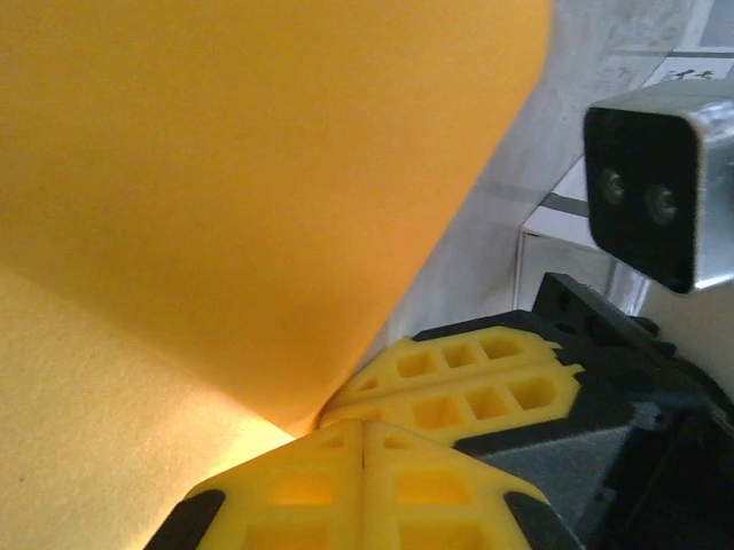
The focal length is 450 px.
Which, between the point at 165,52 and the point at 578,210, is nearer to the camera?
the point at 165,52

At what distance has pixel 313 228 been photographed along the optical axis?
94 millimetres

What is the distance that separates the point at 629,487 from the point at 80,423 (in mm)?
121

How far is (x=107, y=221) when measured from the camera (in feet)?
0.20

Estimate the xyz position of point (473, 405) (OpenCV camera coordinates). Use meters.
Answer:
(0.028, 0.031, 0.110)

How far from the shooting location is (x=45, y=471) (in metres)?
0.07

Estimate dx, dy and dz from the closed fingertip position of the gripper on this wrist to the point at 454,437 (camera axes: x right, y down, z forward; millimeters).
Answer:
(20, 0, 4)

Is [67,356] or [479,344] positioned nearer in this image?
[67,356]

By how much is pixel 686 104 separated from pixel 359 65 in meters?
0.07

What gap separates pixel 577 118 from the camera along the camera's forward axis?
0.21 meters

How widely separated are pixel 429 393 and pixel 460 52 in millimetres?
88

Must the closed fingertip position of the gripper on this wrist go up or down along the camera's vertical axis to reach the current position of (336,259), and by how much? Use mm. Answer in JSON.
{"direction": "up", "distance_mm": 39}

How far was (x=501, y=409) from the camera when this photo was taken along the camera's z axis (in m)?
0.10

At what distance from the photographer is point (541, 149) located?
0.604ft

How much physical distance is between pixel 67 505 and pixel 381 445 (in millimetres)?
51

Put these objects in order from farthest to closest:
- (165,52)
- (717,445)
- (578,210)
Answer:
1. (578,210)
2. (717,445)
3. (165,52)

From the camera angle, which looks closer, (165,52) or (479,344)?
(165,52)

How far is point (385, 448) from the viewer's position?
0.256ft

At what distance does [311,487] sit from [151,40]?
0.226ft

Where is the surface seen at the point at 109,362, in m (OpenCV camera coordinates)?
(-0.038, 0.013, 0.069)

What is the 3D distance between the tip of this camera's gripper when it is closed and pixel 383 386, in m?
0.03

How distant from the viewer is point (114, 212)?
0.06 meters

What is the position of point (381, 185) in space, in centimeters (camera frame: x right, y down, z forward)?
(0.5, -2.2, 10.8)

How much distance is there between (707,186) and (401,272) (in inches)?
2.81

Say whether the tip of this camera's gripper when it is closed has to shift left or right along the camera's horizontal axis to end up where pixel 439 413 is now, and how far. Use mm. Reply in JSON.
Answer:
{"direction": "right", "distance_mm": 19}

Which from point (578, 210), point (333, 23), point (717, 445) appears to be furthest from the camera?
point (578, 210)

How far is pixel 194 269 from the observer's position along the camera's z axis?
75 millimetres
